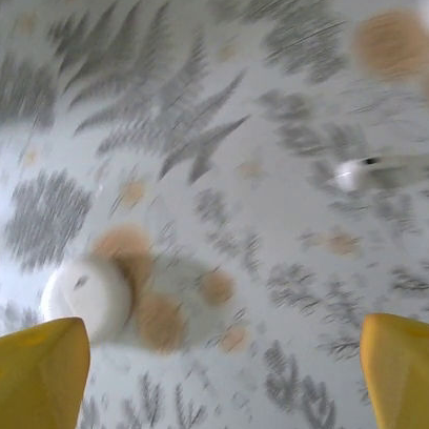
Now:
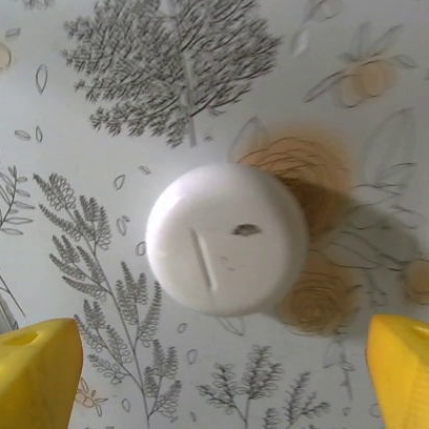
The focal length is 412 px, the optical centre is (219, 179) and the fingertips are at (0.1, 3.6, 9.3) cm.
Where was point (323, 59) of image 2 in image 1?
[111, 192]
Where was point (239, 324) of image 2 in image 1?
[124, 362]
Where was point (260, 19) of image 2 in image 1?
[80, 187]
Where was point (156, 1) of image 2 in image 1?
[37, 199]
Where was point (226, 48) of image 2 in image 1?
[70, 205]
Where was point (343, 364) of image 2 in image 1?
[198, 367]
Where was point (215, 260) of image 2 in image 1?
[74, 304]
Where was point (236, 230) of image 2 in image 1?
[78, 283]
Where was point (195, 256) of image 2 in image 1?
[64, 304]
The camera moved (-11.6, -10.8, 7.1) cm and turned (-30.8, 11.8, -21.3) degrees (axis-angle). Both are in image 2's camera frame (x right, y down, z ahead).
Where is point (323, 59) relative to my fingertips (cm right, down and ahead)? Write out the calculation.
Same point in image 1: (111, 192)
Lens distortion: small
With the camera's turn undone = (111, 192) rotated by (30.8, -11.8, 21.3) degrees = (36, -130)
Parallax in x = 36 - 323 = -287 px
Pixels from centre = 36 - 219 = -183 px
Depth = (focal length * move right - pixels from centre * move ahead) / parallax = (412 * (-11.6) - (-183) * 7.1) / (-287) = (-4779.2 - (-1299.3)) / (-287) = -3479.9 / (-287) = 12.1 cm
Right of the camera = (x - centre x) * depth / focal length = (323 - 219) * 12.1 / 412 = 3.1 cm
Down from the camera = (y - centre y) * depth / focal length = (59 - 179) * 12.1 / 412 = -3.5 cm
Offset = (right, down, depth) - fingertips = (3.1, -3.5, 12.1) - (0.1, 3.6, 9.3) = (3.0, -7.1, 2.8) cm
Between the fingers? no
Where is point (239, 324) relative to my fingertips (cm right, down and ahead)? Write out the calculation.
Same point in image 1: (124, 362)
Lens distortion: small
With the camera's turn undone = (124, 362) rotated by (30.8, -11.8, 21.3) degrees = (17, 75)
Parallax in y = 75 - 324 = -249 px
Pixels from centre = 75 - 179 = -104 px
Depth = (focal length * move down - pixels from centre * move ahead) / parallax = (412 * (-10.8) - (-104) * 7.1) / (-249) = (-4449.6 - (-738.4)) / (-249) = -3711.2 / (-249) = 14.9 cm
Right of the camera = (x - centre x) * depth / focal length = (239 - 219) * 14.9 / 412 = 0.7 cm
Down from the camera = (y - centre y) * depth / focal length = (324 - 179) * 14.9 / 412 = 5.2 cm
Offset = (right, down, depth) - fingertips = (0.7, 5.2, 14.9) - (0.1, 3.6, 9.3) = (0.6, 1.6, 5.6) cm
Between the fingers? no
